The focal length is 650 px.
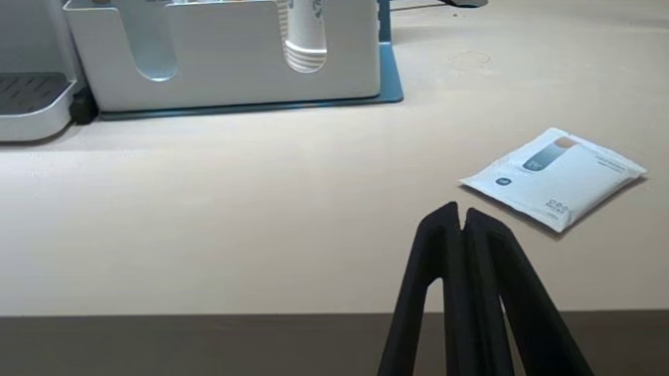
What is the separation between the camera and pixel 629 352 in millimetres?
413

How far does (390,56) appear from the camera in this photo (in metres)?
0.75

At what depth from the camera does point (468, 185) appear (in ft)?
1.69

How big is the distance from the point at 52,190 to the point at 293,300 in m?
0.26

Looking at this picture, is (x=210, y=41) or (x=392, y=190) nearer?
(x=392, y=190)

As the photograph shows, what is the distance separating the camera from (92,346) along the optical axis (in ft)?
1.48

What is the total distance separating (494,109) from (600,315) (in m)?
0.28

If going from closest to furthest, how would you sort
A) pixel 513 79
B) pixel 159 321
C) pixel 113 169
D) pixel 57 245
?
pixel 159 321 → pixel 57 245 → pixel 113 169 → pixel 513 79

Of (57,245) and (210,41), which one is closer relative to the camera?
(57,245)

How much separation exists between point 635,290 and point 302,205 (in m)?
0.26

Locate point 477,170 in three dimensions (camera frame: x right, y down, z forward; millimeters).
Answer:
(122, -15, 545)

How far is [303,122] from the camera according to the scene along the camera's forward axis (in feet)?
2.09

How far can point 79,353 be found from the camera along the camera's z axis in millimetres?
458

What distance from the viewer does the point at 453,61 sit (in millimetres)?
739

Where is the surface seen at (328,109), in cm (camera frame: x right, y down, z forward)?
(-0.4, -7.6, 65.7)

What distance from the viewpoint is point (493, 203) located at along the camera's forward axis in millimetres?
499

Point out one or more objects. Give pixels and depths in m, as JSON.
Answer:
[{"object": "beige table", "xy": [168, 218], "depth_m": 0.520}, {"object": "flat white sachet", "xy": [555, 178], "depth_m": 0.514}]

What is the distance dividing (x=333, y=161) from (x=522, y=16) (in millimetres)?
422
